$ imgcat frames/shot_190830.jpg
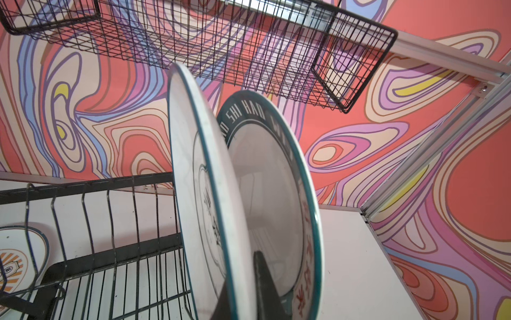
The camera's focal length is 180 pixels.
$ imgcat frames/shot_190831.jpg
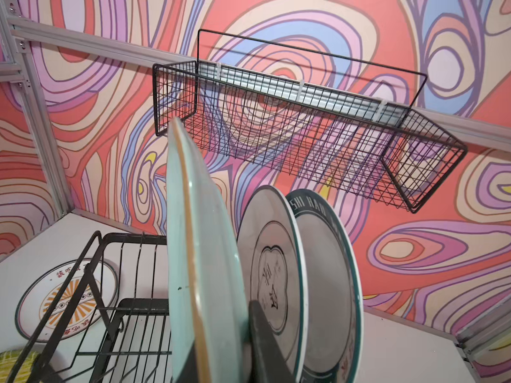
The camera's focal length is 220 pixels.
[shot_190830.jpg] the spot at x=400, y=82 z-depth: 40.2 centimeters.
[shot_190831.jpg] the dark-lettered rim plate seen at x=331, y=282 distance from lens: 20.6 centimeters.
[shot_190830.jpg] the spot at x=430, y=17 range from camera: 33.2 centimeters.
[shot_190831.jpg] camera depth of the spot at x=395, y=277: 58.4 centimeters.
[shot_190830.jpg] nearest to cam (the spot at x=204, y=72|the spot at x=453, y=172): The spot at x=204, y=72.
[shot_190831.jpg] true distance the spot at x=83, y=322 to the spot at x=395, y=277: 72.0 centimeters.
